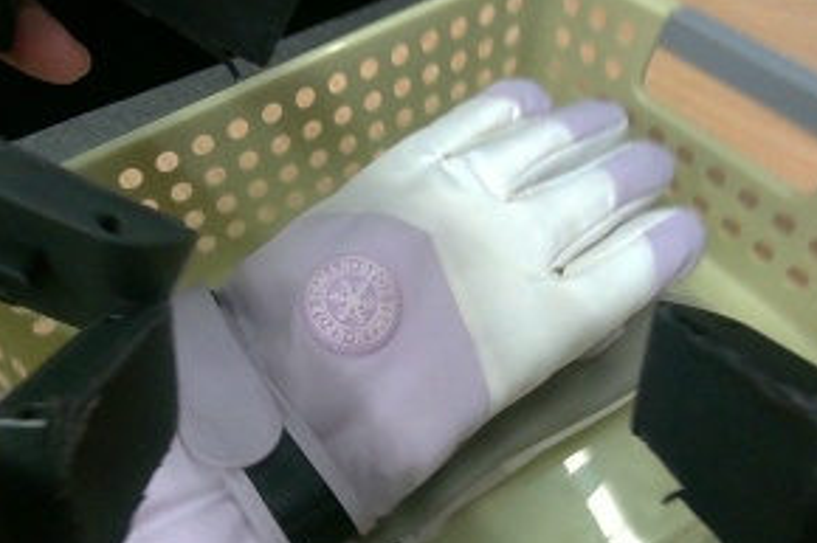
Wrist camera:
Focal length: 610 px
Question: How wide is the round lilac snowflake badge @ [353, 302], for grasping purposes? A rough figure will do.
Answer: About 3 centimeters across.

